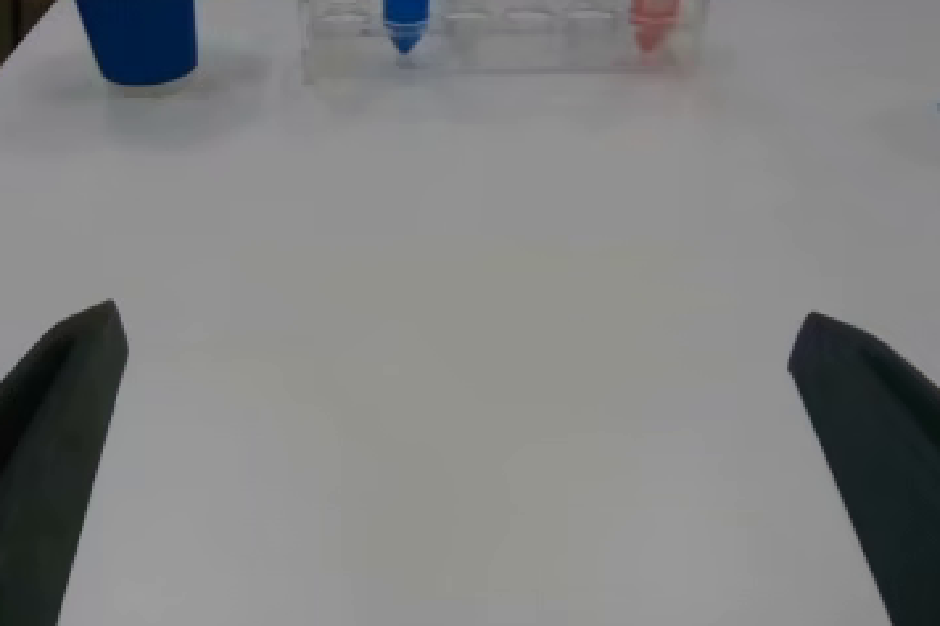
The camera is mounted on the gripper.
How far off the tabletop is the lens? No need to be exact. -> 22 cm
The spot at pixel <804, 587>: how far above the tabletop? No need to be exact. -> 0 cm
